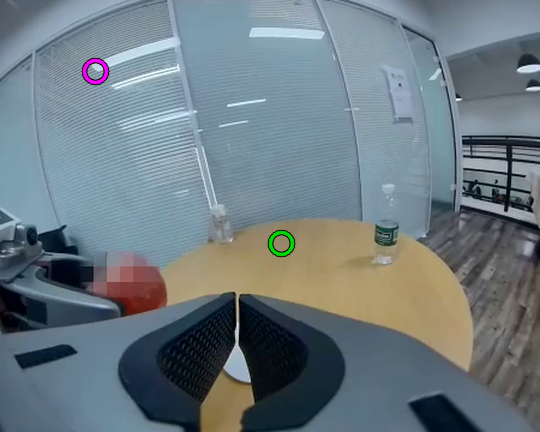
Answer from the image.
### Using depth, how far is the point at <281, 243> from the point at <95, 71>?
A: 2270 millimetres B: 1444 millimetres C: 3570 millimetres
B

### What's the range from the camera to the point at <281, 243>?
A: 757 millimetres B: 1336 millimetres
A

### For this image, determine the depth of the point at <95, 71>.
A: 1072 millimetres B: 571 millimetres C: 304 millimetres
B

